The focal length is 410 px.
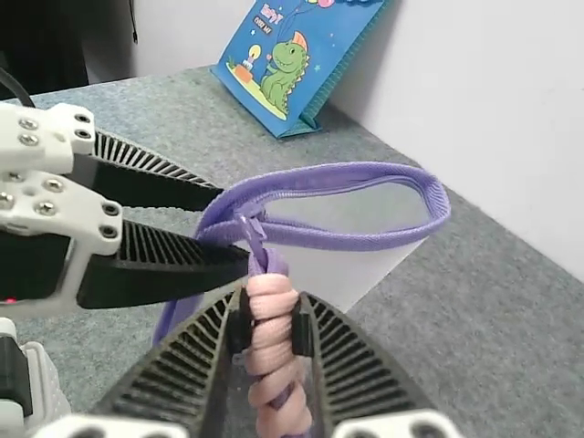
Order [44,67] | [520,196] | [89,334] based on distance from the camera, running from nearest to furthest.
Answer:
[89,334], [520,196], [44,67]

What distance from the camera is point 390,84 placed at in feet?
1.938

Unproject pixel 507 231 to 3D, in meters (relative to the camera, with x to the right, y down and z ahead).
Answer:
(0.262, 0.015, 0.524)

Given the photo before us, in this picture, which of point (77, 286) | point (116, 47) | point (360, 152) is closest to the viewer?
point (77, 286)

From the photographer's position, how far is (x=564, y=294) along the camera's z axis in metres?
0.459

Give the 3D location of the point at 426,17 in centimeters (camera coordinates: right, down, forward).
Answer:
(15.7, -25.2, 51.7)

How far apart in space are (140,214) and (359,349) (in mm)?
390

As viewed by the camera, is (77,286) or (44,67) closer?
(77,286)

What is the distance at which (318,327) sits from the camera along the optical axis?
121mm

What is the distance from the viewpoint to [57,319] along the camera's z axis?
0.346m

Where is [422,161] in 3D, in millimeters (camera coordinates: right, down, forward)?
(175, -83, 594)

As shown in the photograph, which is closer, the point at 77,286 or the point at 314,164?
the point at 77,286

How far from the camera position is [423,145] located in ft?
1.910

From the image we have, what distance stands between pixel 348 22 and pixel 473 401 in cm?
46.2

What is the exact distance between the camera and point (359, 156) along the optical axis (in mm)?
591

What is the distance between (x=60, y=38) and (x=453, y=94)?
111.6cm

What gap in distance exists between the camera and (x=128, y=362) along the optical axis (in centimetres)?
32.9

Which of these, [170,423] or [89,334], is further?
[89,334]

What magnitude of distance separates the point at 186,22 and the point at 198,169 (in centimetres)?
62.6

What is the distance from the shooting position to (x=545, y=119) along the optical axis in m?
0.454

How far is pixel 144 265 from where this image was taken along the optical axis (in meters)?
0.162

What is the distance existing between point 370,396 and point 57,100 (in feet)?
2.075

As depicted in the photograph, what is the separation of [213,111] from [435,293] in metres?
0.405
